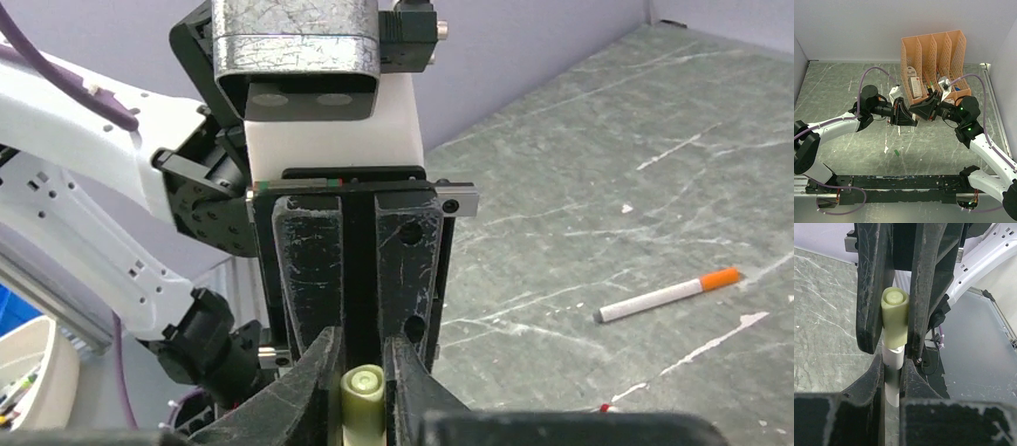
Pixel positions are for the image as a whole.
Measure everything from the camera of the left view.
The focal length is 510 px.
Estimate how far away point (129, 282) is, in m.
0.464
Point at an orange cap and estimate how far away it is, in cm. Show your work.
Location: (720, 279)
Edges: (701, 285), (740, 273)
Apparent size = sqrt((740 - 701)^2 + (285 - 273)^2) = 41 px
True size ≈ 3.3 cm
Depth = focal length * true size / apparent size = 510 * 3.3 / 41 = 41.0 cm
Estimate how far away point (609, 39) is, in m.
0.804
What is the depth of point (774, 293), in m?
0.415
